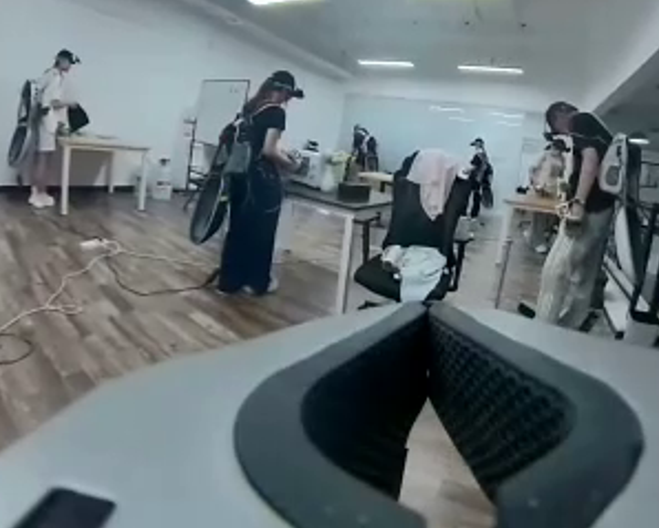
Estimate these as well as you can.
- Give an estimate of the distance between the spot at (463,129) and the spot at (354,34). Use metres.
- 2.93m
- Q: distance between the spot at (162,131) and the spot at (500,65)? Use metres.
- 5.51m
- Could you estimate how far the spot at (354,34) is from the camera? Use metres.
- 5.47m
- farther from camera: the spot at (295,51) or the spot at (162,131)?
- the spot at (295,51)
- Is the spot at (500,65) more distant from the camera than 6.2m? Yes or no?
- no
